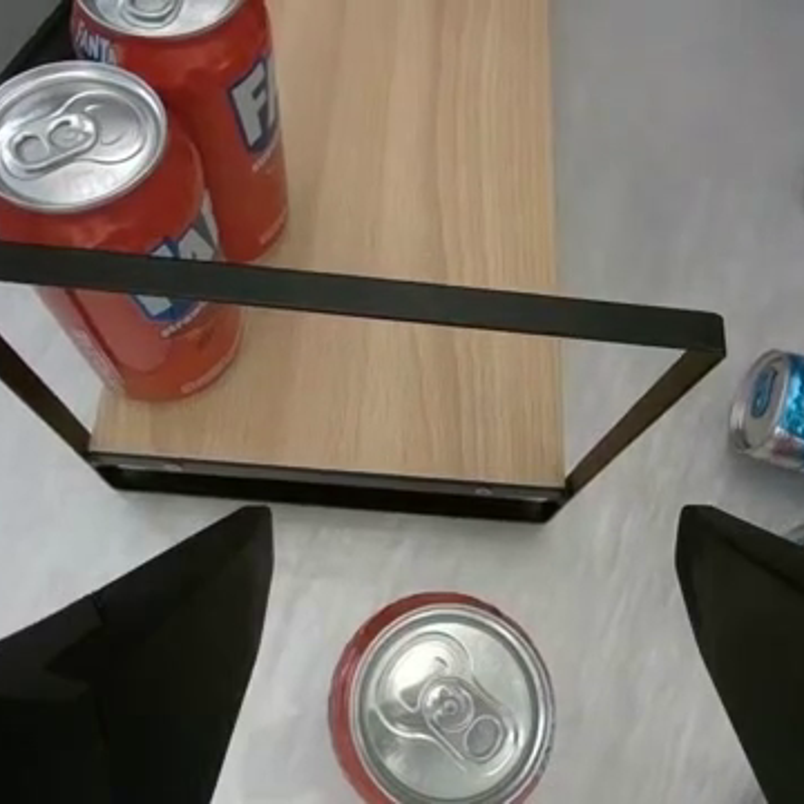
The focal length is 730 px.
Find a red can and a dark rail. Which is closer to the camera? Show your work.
Red can: pixel (441, 704), depth ≈ 19.0 cm
Dark rail: pixel (307, 302), depth ≈ 17.0 cm
Depths: 17.0 < 19.0
Closer to the camera: dark rail
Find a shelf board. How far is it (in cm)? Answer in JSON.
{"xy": [396, 202], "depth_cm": 35.1}
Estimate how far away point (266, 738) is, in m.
0.296
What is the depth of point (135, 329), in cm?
23.6
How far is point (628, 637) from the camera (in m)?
0.322
